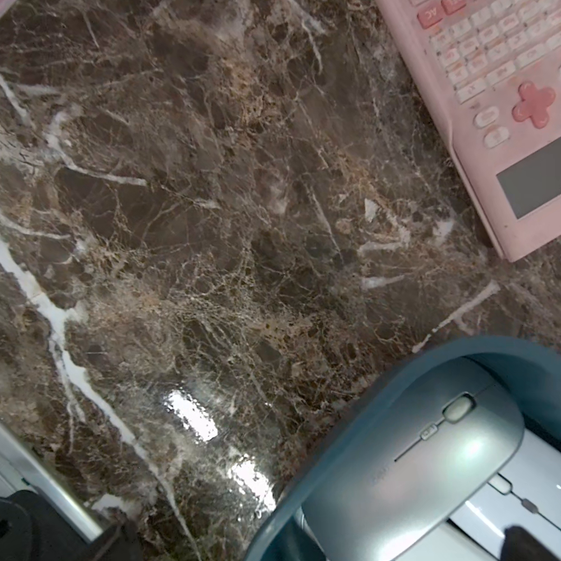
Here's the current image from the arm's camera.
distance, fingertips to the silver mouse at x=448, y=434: 94 mm
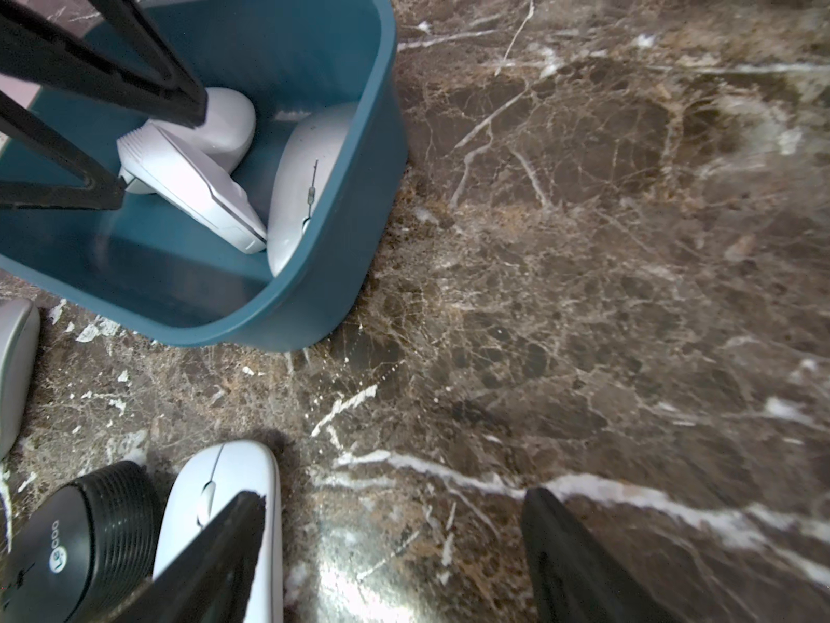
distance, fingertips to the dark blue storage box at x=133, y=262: 244 mm
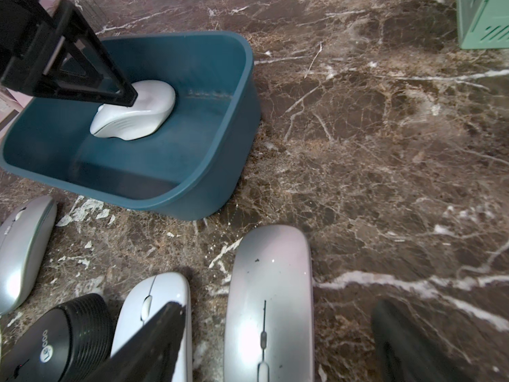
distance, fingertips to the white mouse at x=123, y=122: 264 mm
